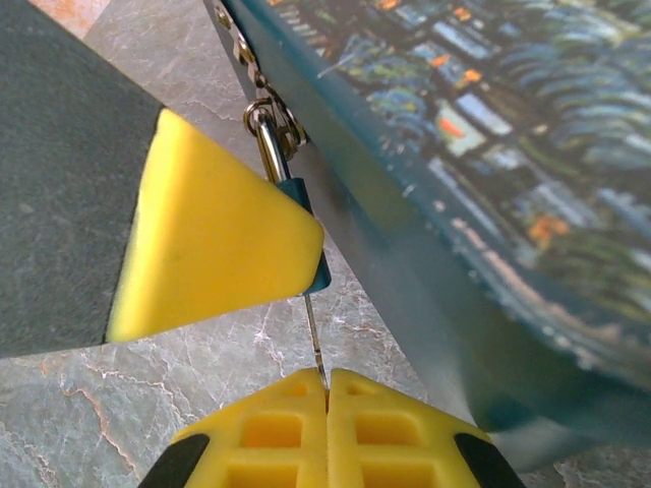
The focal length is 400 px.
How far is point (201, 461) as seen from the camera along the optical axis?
58mm

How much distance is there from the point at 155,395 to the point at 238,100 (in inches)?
7.10

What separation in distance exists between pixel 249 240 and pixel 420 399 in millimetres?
95

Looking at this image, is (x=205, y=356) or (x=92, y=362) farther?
(x=92, y=362)

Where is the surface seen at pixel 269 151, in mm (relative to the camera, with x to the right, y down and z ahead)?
(-13, -20, 88)

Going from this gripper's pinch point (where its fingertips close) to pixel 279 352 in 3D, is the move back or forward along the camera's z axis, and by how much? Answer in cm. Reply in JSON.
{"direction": "forward", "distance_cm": 7.5}

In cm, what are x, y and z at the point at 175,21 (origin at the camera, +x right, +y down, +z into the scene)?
(-13.9, -19.7, 35.5)

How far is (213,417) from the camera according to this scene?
71mm

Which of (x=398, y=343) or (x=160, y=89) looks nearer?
(x=398, y=343)

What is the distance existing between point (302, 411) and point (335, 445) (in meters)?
0.01

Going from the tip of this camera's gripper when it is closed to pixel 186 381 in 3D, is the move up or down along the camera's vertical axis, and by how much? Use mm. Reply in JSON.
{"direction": "down", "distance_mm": 32}

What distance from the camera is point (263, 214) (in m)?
0.07

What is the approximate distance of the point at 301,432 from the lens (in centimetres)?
6.7

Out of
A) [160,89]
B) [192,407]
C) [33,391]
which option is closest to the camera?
[192,407]

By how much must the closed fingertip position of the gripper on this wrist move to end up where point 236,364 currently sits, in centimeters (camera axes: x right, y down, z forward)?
(-4.2, 2.0, 8.3)

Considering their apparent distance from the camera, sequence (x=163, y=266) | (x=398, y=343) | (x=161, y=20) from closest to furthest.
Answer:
(x=163, y=266) → (x=398, y=343) → (x=161, y=20)

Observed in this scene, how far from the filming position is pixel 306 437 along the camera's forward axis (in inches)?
2.53

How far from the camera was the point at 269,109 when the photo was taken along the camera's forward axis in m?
0.09

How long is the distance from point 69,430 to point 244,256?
0.22m

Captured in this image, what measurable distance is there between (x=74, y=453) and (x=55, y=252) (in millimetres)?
211

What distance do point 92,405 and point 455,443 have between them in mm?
222

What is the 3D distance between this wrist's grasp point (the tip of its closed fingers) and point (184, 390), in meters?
0.12

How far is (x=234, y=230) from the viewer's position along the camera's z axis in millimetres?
66

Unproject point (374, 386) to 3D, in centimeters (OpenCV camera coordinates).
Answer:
(0.9, 3.0, 8.1)

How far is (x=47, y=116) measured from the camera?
53 mm

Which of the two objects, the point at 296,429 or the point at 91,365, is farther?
the point at 91,365

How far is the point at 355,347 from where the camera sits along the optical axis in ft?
0.50
